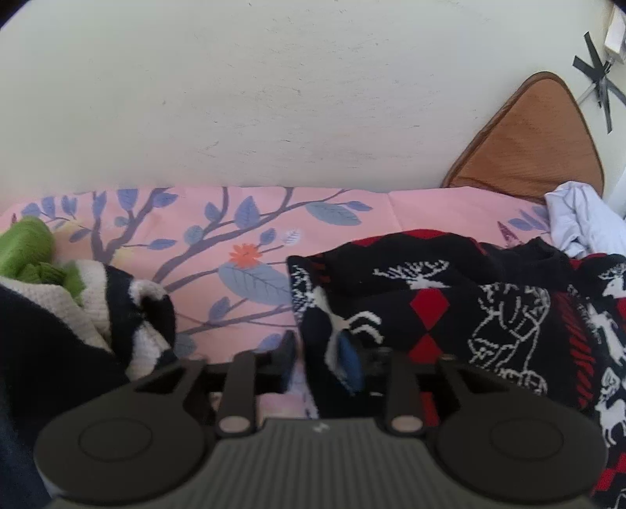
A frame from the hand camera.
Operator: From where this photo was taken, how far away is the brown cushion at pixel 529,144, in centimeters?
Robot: 26.1 cm.
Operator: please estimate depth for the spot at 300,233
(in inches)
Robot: 9.3 in.
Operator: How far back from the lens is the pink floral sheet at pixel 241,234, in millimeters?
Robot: 230 mm.
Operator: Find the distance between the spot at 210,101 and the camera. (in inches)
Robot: 8.3 in.
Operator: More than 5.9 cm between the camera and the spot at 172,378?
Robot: Yes.
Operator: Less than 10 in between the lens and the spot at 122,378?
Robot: Yes.
